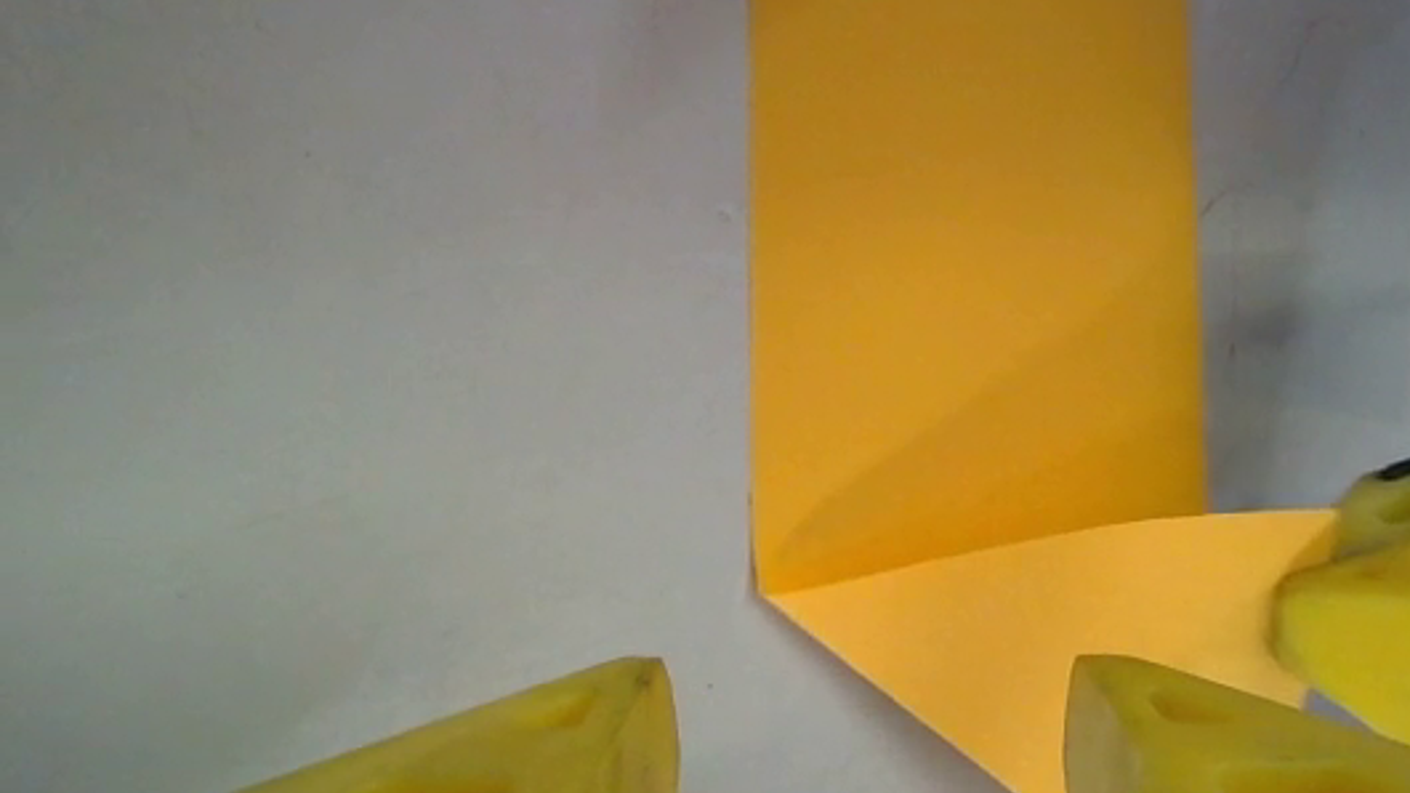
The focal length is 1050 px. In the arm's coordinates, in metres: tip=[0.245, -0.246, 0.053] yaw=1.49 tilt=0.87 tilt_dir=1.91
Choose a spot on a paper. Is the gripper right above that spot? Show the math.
Paper: at (977, 275)
Going straight down, the gripper lands at: (623, 599)
Gap right in the image ≈ 0.063 m
Gap up in the image ≈ 0.032 m
Image right, in the arm's axes = (cos(yaw), sin(yaw)) = (cos(1.49), sin(1.49)) = (0.081, 0.997)
Image up, in the arm's axes = (-sin(yaw), cos(yaw)) = (-0.997, 0.081)
Move = gap right × image right + gap up × image up = 0.063 × (0.081, 0.997) + 0.032 × (-0.997, 0.081) = (-0.027, 0.065) m
Target = tip + move = (0.245, -0.246) + (-0.027, 0.065) = (0.218, -0.181) m
Distance to move = √((-0.027)² + 0.065²) = 0.070 m
Lined up (within 0.02 m)? 0.070 ≥ 0.02, so no
